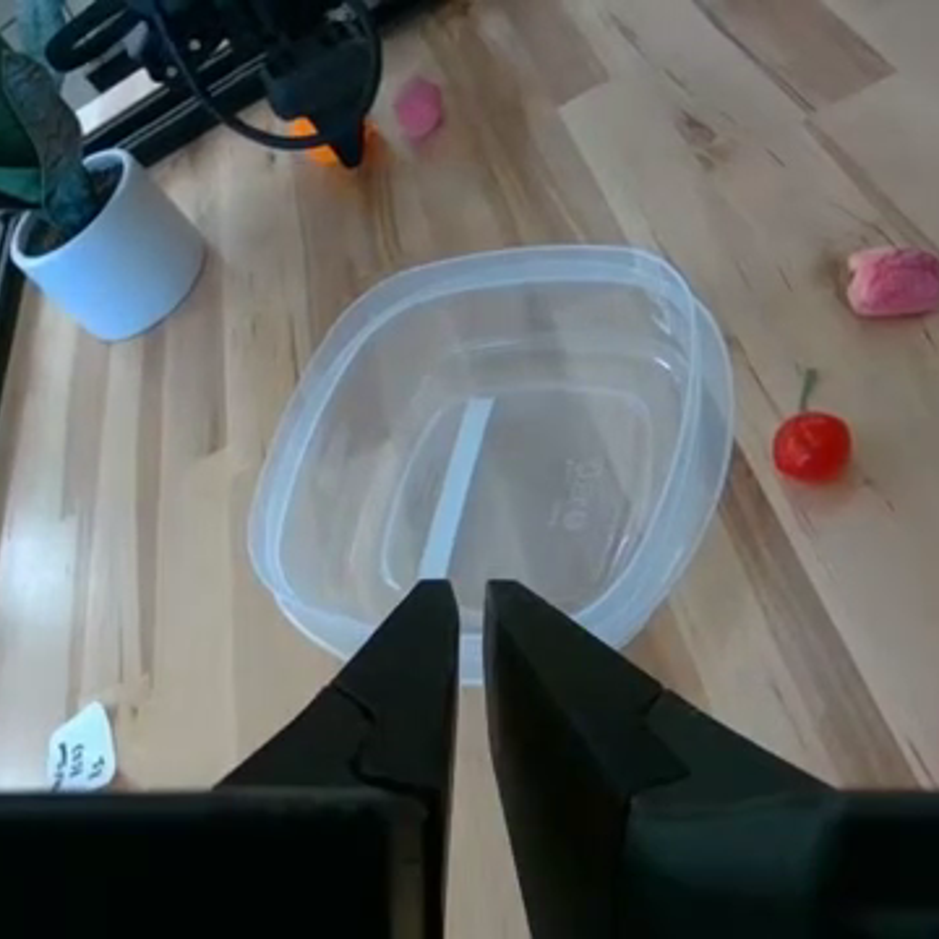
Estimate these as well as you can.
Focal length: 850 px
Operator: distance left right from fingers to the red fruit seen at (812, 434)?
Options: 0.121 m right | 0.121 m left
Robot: 0.121 m right
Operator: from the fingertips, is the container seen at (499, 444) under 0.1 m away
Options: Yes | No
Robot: No
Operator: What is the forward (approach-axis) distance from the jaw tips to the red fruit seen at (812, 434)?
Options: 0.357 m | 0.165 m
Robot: 0.165 m
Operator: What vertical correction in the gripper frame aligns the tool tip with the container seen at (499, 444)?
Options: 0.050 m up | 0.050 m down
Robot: 0.050 m down
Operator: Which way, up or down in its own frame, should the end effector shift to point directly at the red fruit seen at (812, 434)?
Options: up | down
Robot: down
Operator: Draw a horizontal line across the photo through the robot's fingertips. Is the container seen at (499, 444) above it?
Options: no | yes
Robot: yes
